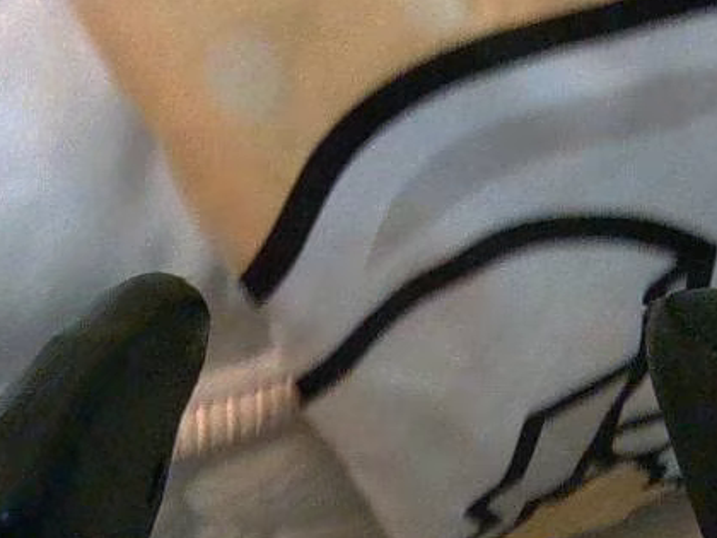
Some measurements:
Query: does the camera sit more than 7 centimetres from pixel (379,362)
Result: yes
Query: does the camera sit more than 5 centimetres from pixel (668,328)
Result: yes
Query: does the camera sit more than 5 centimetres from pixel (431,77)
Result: yes
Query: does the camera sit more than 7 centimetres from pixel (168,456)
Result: yes
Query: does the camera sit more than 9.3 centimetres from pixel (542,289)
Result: yes
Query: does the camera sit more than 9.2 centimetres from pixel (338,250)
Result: yes
